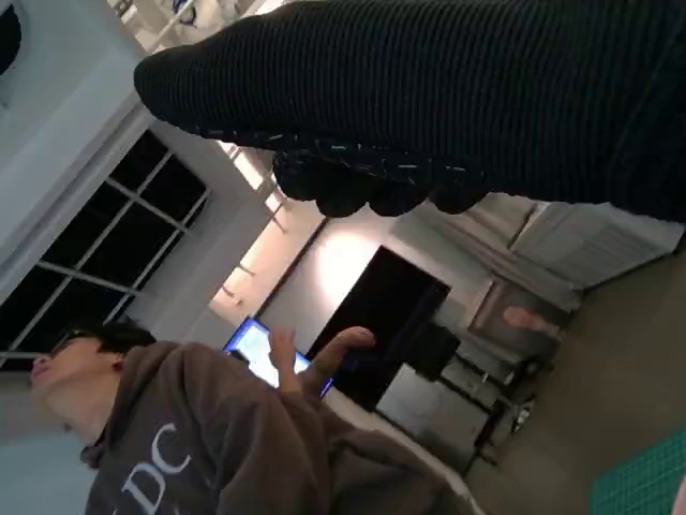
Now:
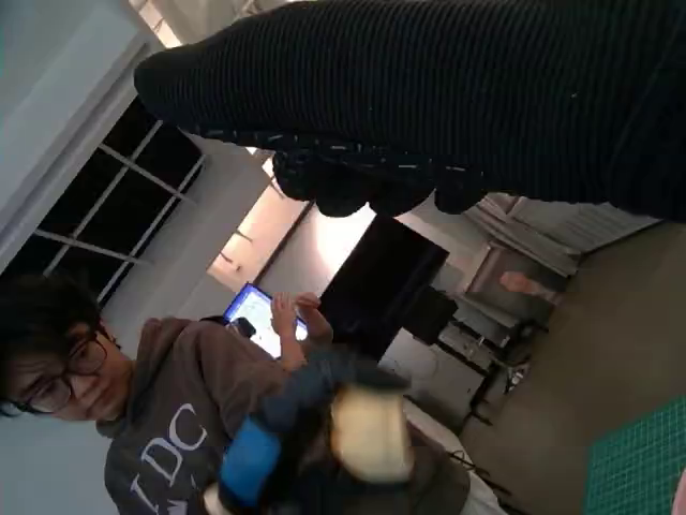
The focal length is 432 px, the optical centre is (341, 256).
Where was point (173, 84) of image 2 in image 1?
on the gripper
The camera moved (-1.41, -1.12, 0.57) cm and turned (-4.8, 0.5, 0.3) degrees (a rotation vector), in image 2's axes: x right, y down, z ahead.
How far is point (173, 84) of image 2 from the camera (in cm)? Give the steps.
In image 1: it moves with the camera, so can't triangulate
Depth ~ 8.9 cm
